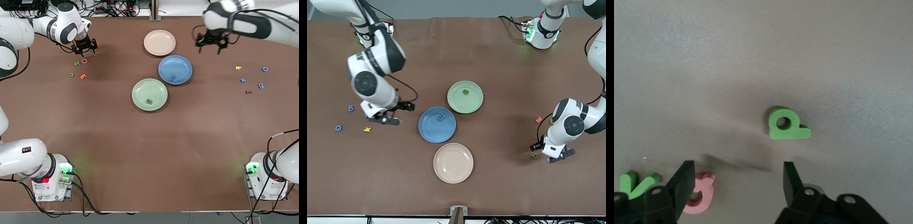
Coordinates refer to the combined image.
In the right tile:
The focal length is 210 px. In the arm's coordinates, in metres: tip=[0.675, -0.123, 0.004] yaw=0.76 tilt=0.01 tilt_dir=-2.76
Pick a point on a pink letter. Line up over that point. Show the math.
Pink letter: pixel (699, 202)
Spot straight below the gripper: (739, 171)
Gap right in the picture ≈ -0.034 m
Gap up in the picture ≈ -0.024 m
Picture right, in the arm's axes = (cos(yaw), sin(yaw)) = (cos(0.76), sin(0.76)) = (0.725, 0.689)
Picture up, in the arm's axes = (-sin(yaw), cos(yaw)) = (-0.689, 0.725)
Move = gap right * picture right + gap up * picture up = -0.034 * (0.725, 0.689) + (-0.024) * (-0.689, 0.725) = (-0.008, -0.041) m
New position = tip + move = (0.675, -0.123) + (-0.008, -0.041) = (0.667, -0.164) m
Length of the move = sqrt((-0.008)^2 + (-0.041)^2) = 0.042 m
Already lined up (within 0.02 m)? 0.042 >= 0.02, so no
